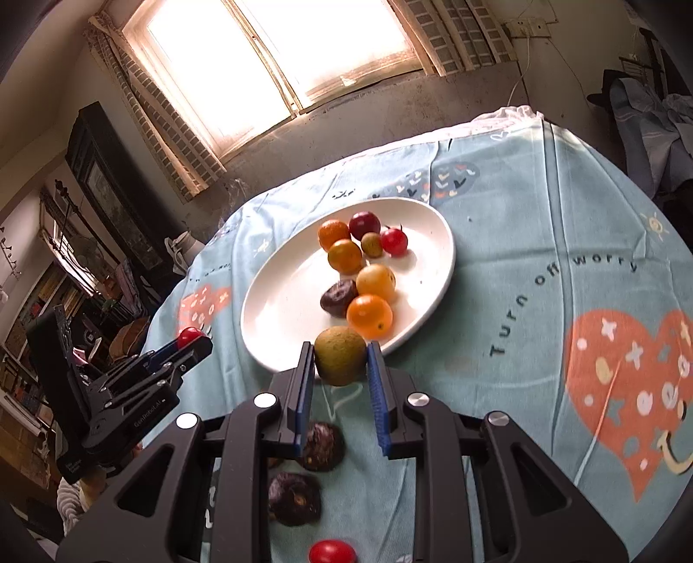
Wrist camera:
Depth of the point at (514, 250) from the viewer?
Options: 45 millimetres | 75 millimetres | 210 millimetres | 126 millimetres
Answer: 210 millimetres
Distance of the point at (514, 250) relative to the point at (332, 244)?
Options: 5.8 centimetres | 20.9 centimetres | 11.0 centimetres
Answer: 20.9 centimetres
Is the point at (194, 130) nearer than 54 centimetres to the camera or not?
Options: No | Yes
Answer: No
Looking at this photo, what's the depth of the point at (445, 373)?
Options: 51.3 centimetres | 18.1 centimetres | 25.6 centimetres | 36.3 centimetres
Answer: 18.1 centimetres
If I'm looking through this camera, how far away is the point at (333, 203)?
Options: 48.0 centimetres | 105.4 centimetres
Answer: 48.0 centimetres
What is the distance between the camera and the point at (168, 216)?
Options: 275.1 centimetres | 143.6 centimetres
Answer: 143.6 centimetres
